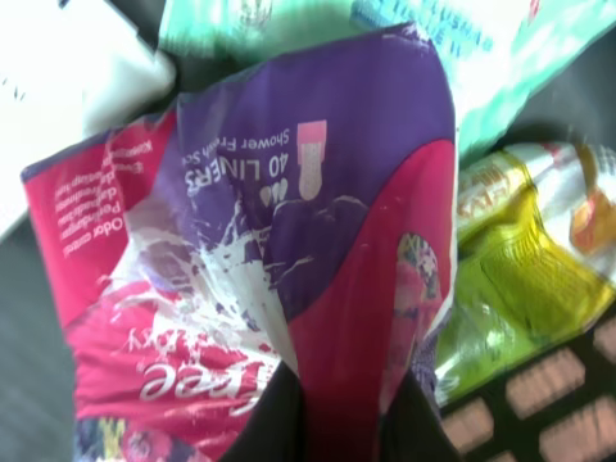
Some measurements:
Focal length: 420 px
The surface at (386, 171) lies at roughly 3.1 inches from the camera.
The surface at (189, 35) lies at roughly 5.7 inches from the camera.
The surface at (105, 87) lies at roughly 5.7 inches from the camera.
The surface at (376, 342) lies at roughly 2.8 inches from the camera.
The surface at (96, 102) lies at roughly 5.8 inches from the camera.
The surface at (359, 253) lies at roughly 3.0 inches from the camera.
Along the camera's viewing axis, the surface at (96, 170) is 4.7 inches out.
